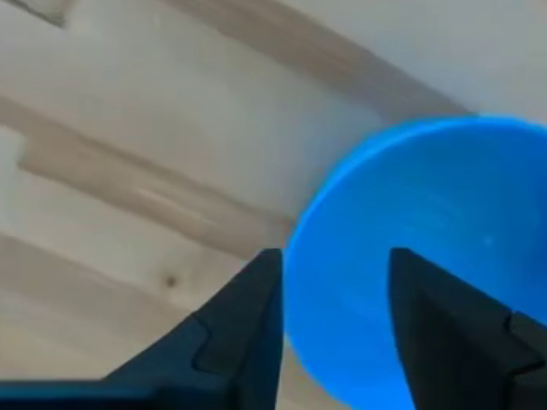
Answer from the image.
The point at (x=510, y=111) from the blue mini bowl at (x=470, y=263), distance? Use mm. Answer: 62
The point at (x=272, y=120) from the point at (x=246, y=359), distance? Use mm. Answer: 133
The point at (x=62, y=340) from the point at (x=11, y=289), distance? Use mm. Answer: 32
